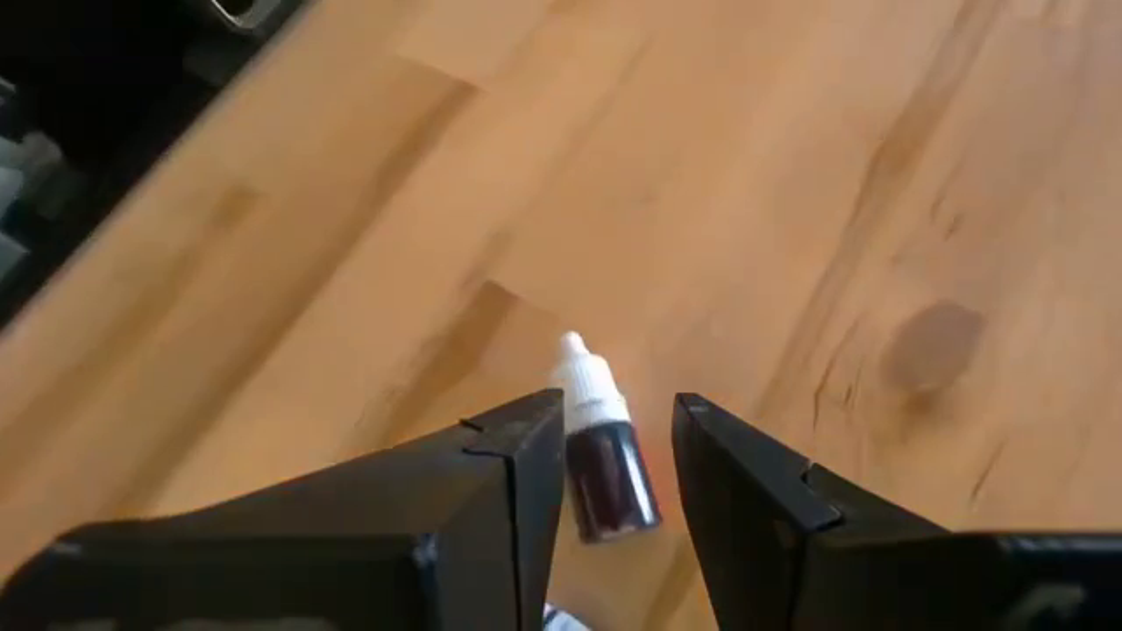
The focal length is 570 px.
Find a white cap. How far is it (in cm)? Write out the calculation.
Pixel: (582, 374)
Opposite edges: (559, 387), (610, 372)
Apparent size = √((610 − 559)² + (387 − 372)²) = 53 px
Real size ≈ 1.3 cm
Distance = focal length × real size ÷ apparent size = 570 × 1.3 ÷ 53 = 14.0 cm
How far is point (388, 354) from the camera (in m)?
0.16
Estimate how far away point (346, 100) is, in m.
0.20
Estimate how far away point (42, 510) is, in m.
0.16
